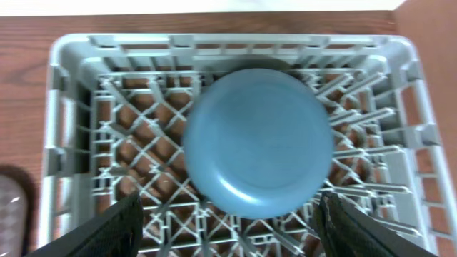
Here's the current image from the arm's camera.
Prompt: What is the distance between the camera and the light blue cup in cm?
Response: 26.2 cm.

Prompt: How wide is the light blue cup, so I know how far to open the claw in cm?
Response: 17.8 cm.

